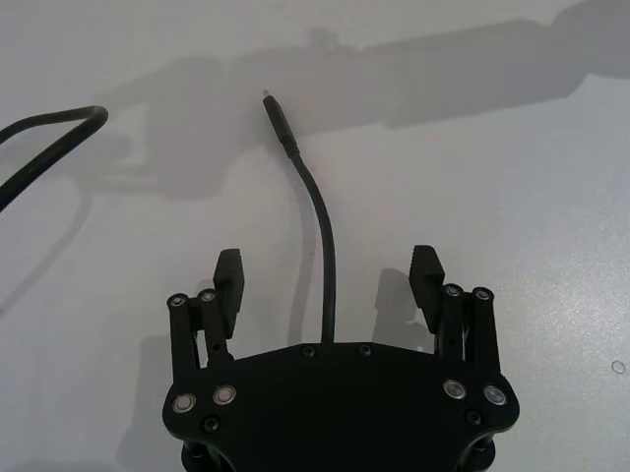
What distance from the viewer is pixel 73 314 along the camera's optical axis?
210 millimetres

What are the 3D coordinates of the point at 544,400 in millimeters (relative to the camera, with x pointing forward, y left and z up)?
(180, -108, -76)

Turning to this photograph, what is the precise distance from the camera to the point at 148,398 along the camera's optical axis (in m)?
0.189

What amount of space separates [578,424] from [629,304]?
0.070 metres

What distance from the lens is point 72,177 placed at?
243 mm

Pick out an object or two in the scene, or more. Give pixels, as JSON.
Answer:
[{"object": "cable", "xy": [325, 231]}]

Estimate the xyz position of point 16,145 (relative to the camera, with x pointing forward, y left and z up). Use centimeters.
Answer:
(25.5, 19.8, 6.2)

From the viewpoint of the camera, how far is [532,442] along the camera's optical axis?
0.564ft

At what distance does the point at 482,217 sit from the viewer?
220 mm

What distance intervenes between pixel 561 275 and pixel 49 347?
0.274 metres

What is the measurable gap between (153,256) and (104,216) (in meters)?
0.043

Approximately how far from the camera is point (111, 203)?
236 mm

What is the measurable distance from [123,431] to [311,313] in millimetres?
106

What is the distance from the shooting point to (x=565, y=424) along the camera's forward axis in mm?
176

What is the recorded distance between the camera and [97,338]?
0.204 m
